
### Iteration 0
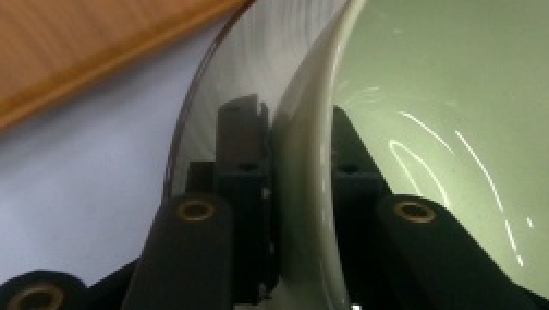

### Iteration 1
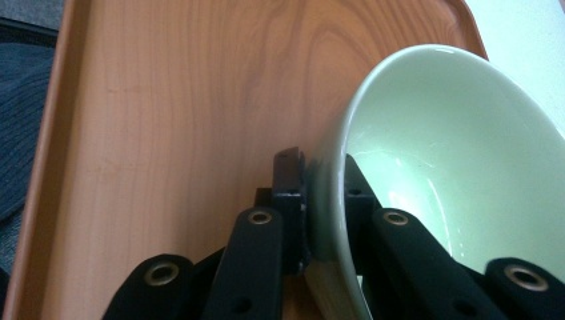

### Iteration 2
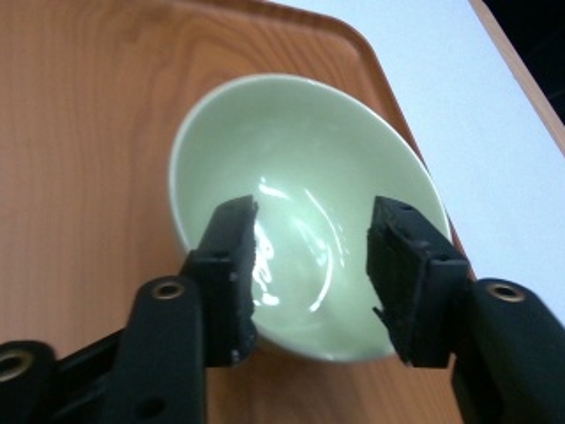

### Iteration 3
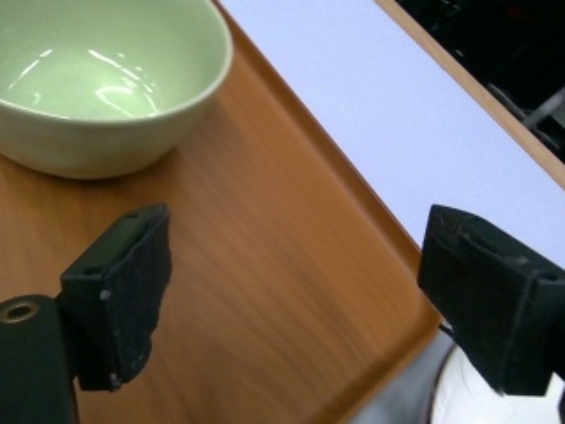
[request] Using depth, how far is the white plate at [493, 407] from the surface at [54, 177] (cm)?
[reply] roughly 24.0 centimetres
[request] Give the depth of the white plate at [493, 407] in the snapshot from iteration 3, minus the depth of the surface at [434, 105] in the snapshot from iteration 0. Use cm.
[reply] 4.8 centimetres
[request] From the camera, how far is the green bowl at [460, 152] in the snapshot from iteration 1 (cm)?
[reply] roughly 13.3 centimetres
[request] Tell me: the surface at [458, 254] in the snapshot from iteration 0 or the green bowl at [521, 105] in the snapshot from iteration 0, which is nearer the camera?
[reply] the surface at [458, 254] in the snapshot from iteration 0
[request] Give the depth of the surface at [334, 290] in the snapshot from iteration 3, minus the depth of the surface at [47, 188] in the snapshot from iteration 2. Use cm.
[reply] 3.0 centimetres
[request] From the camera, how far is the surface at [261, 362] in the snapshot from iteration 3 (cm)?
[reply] roughly 16.6 centimetres
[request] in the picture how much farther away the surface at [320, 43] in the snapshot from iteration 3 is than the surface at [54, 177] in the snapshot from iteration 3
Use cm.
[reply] roughly 17.2 centimetres
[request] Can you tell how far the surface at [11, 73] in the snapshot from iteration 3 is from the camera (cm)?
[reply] roughly 17.9 centimetres
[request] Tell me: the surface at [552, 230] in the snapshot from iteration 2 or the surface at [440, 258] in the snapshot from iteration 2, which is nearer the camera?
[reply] the surface at [440, 258] in the snapshot from iteration 2
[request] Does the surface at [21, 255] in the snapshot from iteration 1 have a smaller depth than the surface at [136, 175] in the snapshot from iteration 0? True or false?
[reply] true
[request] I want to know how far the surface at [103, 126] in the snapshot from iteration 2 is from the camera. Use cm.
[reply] roughly 19.7 centimetres
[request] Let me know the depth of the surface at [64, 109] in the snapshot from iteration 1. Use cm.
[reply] roughly 10.5 centimetres
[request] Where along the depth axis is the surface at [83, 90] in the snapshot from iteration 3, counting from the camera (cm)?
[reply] roughly 19.7 centimetres
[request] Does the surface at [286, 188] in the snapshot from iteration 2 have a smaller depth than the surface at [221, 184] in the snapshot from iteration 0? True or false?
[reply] false
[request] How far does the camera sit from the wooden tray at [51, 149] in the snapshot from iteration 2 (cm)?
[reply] roughly 18.1 centimetres
